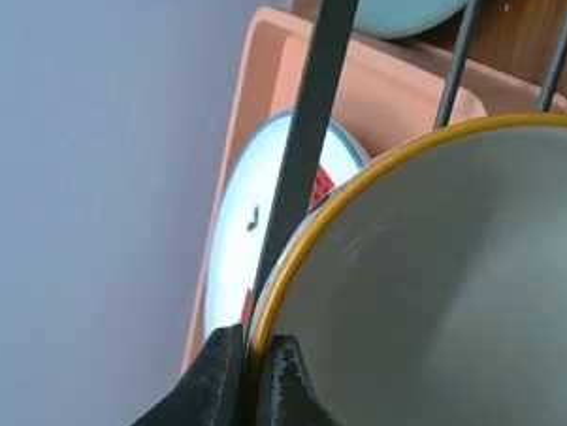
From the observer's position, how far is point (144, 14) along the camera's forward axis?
429 millimetres

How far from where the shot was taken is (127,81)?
17.27 inches

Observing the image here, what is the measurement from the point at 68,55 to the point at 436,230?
323 mm

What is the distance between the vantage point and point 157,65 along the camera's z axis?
44.2cm

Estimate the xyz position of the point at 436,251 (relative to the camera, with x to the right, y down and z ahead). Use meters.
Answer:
(0.032, 0.008, 0.155)

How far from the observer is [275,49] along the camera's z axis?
16.27 inches

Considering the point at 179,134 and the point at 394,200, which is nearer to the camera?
the point at 394,200

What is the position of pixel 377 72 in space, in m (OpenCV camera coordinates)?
(0.041, -0.061, 0.323)

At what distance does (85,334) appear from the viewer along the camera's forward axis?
48.6 cm

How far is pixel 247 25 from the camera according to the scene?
1.491 feet

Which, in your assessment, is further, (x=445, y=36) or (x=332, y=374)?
(x=445, y=36)

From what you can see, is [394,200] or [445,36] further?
[445,36]

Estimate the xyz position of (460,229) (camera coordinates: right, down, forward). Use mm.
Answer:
(37, 3, 154)

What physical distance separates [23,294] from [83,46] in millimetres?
158

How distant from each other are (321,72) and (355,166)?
128 millimetres

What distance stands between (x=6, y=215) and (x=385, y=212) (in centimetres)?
34.6

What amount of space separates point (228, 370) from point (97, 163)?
13.82 inches

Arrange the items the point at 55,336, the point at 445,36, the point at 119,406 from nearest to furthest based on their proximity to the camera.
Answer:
the point at 445,36, the point at 55,336, the point at 119,406

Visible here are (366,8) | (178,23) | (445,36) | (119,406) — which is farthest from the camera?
(119,406)

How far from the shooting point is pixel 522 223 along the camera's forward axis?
15.5 cm

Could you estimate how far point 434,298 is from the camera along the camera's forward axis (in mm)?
160

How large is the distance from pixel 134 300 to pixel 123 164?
0.10 meters

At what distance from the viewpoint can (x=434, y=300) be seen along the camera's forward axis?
160 mm
